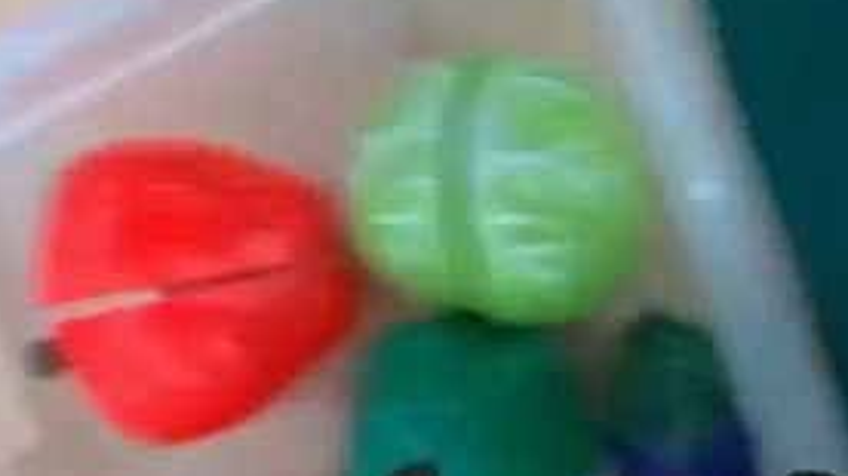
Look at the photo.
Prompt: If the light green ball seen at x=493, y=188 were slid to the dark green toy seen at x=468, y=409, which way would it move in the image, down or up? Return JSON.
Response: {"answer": "down"}

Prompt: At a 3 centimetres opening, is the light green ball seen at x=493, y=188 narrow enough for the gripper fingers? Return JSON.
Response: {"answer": false}

